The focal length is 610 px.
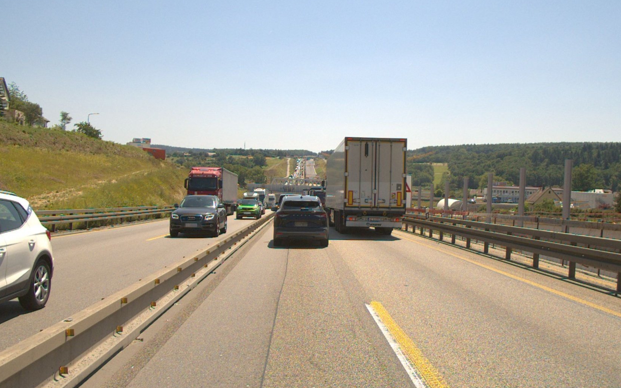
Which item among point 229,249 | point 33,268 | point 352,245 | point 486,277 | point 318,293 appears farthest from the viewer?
point 352,245

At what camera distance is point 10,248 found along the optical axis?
721 cm

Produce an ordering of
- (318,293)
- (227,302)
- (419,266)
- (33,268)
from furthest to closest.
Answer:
(419,266)
(318,293)
(227,302)
(33,268)

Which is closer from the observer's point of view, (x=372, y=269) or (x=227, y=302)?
(x=227, y=302)

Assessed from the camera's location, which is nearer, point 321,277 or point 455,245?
point 321,277

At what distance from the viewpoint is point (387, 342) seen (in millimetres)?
6497

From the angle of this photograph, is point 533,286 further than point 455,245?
No

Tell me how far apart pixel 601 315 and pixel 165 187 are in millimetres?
73560

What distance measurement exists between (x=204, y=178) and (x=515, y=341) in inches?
1772

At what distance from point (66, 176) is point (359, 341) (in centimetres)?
6296

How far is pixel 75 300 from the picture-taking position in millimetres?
8976

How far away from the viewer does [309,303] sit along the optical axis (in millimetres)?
8851

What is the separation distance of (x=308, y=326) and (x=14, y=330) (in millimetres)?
3367

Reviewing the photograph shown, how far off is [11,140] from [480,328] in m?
79.1

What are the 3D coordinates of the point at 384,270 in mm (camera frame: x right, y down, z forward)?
(1617, 1592, 13287)

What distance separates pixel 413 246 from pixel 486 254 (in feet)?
9.93

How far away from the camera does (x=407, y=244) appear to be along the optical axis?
21.2m

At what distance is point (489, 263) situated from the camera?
1507cm

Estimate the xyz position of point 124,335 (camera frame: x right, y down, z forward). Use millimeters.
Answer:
(-1875, 1365, 6127)

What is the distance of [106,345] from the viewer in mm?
5695

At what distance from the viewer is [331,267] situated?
13.7 m

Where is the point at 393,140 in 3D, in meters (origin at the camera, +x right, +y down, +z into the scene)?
(3.34, -2.05, 24.62)

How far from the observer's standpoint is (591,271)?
1393 centimetres
